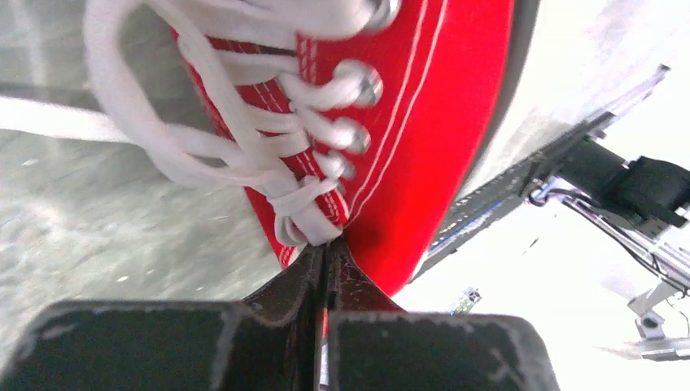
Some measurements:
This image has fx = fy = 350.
Is the distance from the camera to the spot at pixel (540, 76) greater than the distance to the spot at pixel (336, 22)? Answer: yes
What's the camera depth reading for the spot at pixel (37, 236)? Reply in plain English. Answer: It's about 11.7 centimeters away.
What's the distance from my viewpoint to the spot at pixel (163, 19)? Reply in plain English. Answer: Close to 10.0 centimeters.
What's the depth of the spot at pixel (225, 294) in this frame? Reply in plain English. Answer: The depth is 20.9 centimeters.
How far is the spot at pixel (661, 155) from me, looking through this camera? Reply in plain English. Answer: Looks like 65.1 centimeters.
Work out how far the spot at pixel (163, 19) is from the spot at pixel (37, 236). Reply in plain English. Answer: Somewhere around 8.4 centimeters.
the depth at the spot at pixel (370, 198)? Reply in plain English. Answer: Depth: 14.0 centimeters.
how far away is the spot at pixel (225, 294) from the spot at pixel (661, 155)
Reply in plain English. Answer: Somewhere around 81.0 centimeters.
